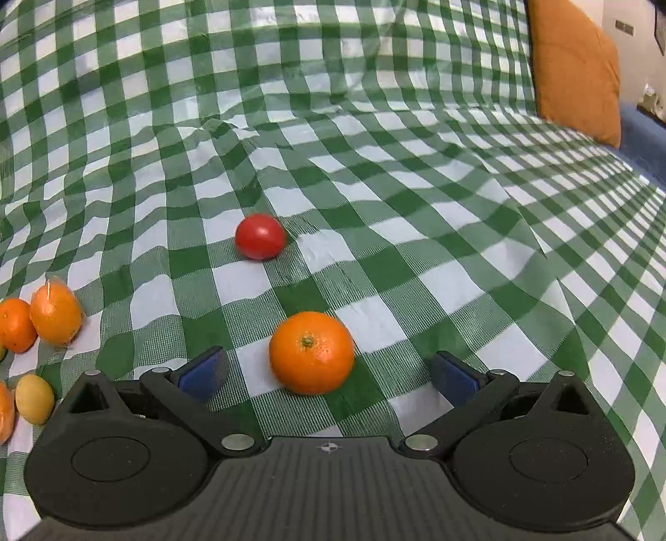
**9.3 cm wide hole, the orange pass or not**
yes

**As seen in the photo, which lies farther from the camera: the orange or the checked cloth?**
the checked cloth

